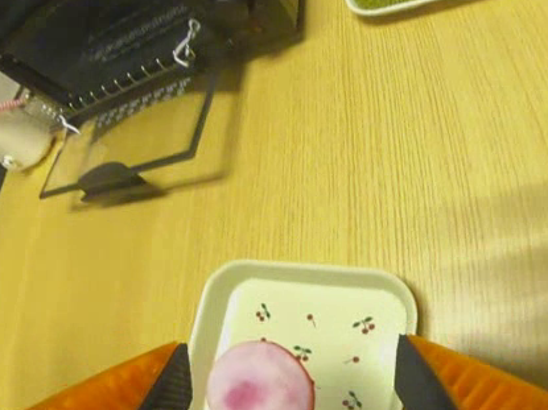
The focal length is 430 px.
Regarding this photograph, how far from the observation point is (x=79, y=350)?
0.346 meters

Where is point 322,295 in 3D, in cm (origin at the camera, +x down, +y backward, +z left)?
(6.0, -23.9, -2.8)

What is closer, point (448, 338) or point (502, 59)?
point (448, 338)

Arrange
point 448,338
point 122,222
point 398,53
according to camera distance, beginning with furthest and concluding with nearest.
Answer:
point 122,222 → point 398,53 → point 448,338

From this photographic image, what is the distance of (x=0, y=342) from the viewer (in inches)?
17.67

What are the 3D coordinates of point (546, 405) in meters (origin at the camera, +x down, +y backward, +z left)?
(0.063, -0.084, -0.072)

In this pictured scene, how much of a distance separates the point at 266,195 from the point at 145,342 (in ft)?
0.529

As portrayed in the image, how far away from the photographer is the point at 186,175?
0.365 metres

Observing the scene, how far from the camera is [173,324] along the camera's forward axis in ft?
0.983

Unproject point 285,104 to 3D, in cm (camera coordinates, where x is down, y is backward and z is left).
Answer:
(-9.3, -33.7, -1.0)

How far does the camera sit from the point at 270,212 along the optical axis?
29.7cm

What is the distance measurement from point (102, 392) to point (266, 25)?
1.115 ft

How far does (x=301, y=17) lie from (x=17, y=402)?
1.892 feet

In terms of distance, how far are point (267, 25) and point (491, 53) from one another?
0.194 meters

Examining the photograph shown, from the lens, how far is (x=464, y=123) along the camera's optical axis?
0.785 feet

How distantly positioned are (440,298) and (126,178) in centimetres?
26.9

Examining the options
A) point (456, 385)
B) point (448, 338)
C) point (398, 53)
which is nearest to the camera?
point (456, 385)

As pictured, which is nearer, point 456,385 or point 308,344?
point 456,385

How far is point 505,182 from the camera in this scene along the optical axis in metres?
0.211

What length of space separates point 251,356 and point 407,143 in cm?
17.8

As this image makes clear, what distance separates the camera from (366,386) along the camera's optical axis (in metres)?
0.197

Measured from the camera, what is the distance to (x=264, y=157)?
325mm
